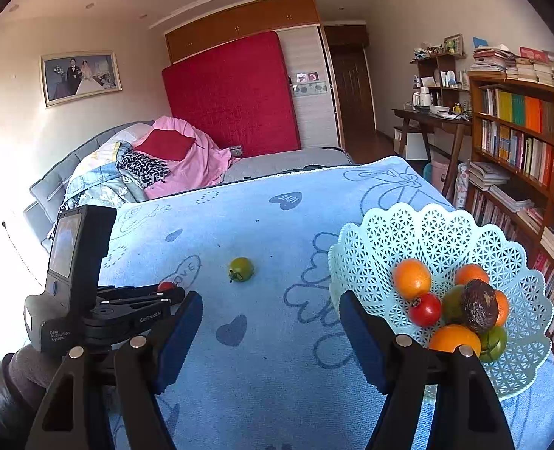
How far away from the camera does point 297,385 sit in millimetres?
146

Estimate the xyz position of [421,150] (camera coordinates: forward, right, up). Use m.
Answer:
(2.289, 1.717, 0.903)

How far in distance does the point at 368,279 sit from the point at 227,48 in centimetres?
341.8

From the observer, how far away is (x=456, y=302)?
13.3cm

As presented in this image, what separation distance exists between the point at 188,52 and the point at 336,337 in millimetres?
4044

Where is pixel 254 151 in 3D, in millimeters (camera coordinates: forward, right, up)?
(3032, -296, 1001)

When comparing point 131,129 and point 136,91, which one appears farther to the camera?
point 136,91

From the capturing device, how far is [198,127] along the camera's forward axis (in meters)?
3.014

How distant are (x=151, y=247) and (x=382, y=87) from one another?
188.46 inches

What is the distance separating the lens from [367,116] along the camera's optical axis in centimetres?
469.6

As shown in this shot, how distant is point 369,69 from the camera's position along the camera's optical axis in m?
4.053

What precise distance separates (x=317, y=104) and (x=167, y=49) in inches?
103.54

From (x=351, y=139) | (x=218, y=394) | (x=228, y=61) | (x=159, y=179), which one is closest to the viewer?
(x=218, y=394)

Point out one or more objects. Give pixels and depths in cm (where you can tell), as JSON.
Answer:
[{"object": "red tomato", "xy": [166, 286], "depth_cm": 24.5}, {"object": "bookshelf", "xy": [517, 138]}, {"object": "pale lattice fruit basket", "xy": [377, 237], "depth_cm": 22.0}]

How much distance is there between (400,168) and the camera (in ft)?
1.538

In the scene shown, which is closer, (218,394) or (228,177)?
(218,394)

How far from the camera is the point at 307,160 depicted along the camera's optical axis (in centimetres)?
186.0

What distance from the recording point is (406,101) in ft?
8.842
